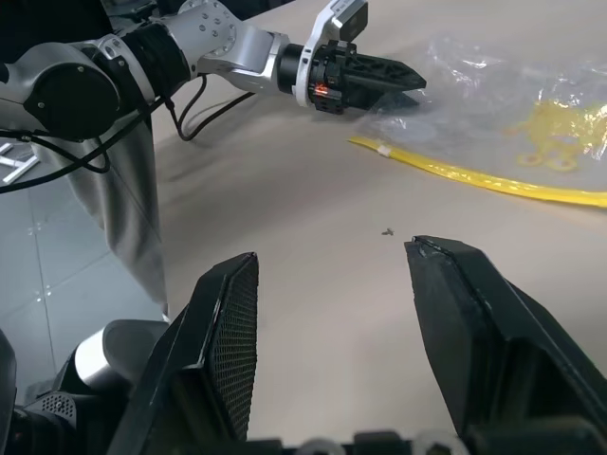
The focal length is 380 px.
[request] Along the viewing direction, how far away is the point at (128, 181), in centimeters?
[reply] 88.8
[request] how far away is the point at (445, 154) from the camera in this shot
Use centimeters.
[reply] 31.8
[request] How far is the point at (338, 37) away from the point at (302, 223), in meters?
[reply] 0.195
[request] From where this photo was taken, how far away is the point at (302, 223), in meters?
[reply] 0.306
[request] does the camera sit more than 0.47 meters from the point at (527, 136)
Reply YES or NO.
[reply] NO
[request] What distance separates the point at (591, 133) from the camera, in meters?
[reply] 0.287
